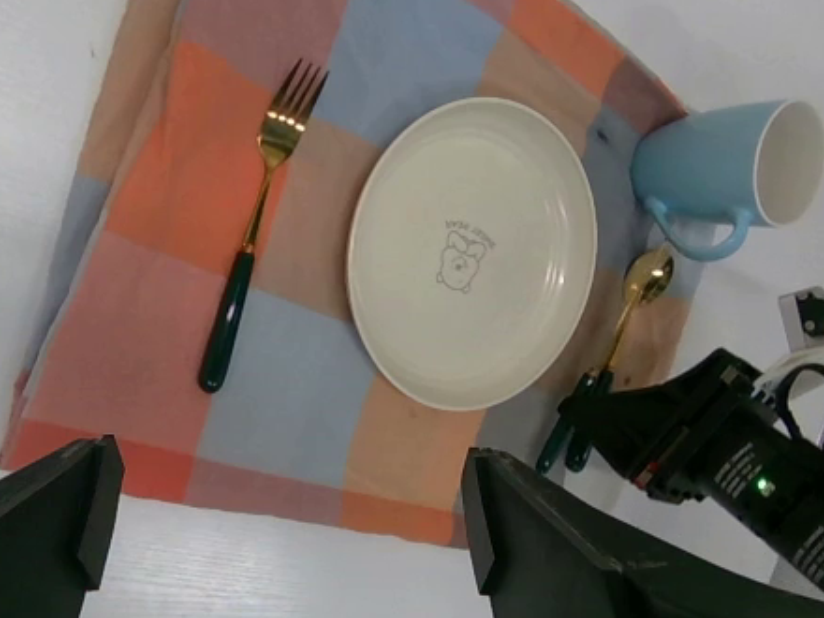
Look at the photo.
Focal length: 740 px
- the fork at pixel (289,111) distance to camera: 408 mm
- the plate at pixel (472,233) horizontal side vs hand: right
